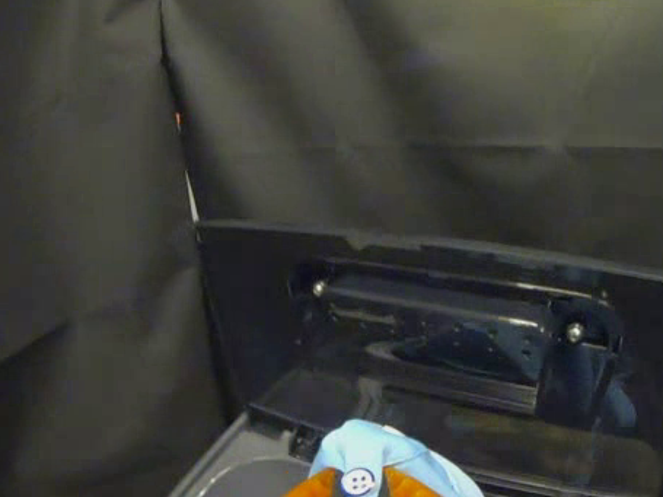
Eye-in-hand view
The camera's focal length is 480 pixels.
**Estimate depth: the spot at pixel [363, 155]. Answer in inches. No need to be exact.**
About 29 in.

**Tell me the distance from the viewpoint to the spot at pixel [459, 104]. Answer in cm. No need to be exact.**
About 66 cm.

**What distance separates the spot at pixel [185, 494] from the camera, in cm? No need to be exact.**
About 34 cm.

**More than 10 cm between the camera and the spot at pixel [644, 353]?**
Yes.

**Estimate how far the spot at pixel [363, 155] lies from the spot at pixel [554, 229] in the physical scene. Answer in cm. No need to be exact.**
About 33 cm.

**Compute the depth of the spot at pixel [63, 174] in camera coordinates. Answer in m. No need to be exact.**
About 0.62 m.

